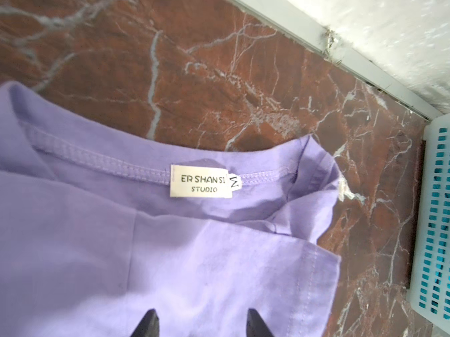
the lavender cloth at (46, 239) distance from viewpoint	9.0 cm
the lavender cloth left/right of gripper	Left
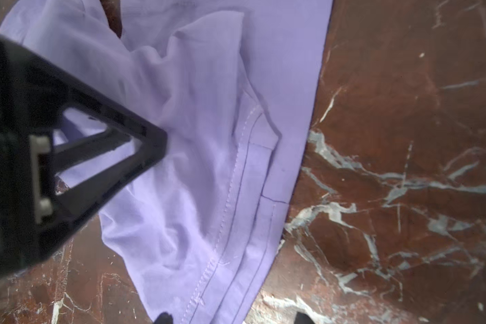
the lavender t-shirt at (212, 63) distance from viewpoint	15.3 cm
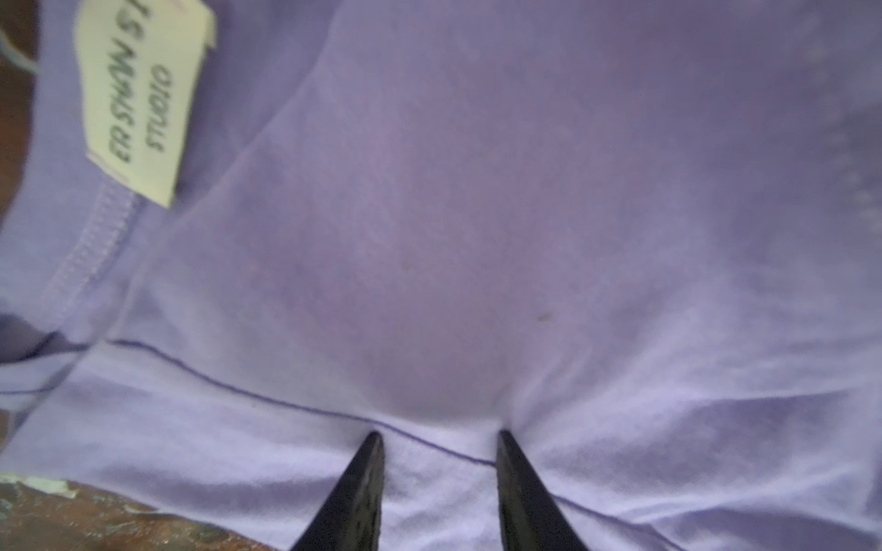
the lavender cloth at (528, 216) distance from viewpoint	6.7 cm
